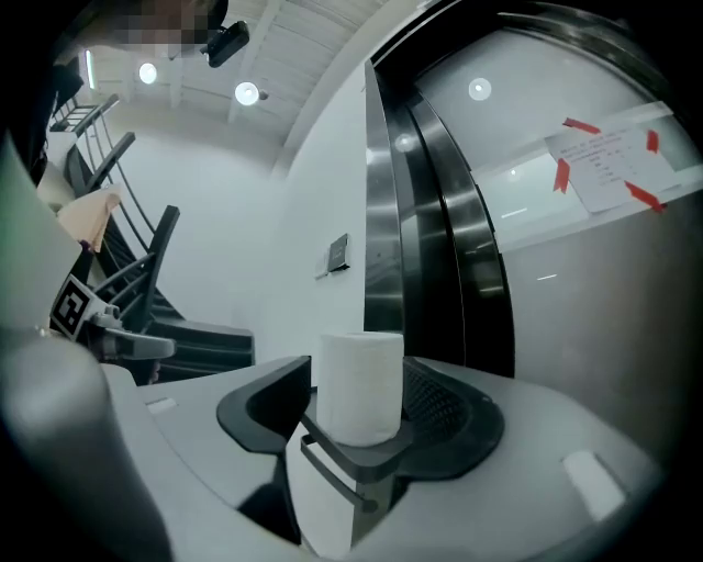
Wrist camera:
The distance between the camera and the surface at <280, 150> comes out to 3.55 m.
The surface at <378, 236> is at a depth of 0.26 m.
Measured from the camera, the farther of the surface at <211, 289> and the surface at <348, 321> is the surface at <211, 289>.
